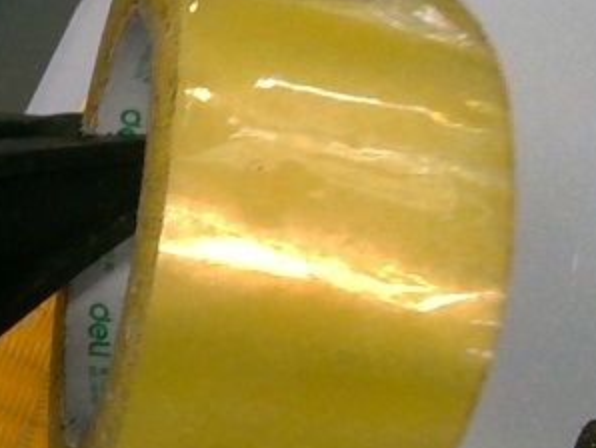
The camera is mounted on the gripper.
[request] Distance of the surface at (423,11) from the lens? Round it.
[reply] 0.12 m.
[request] the surface at (333,53) further than 0.24 m from cam
[reply] No.
[request] The surface at (579,303) and the surface at (335,127): which is further from the camera?
[reply] The surface at (579,303).
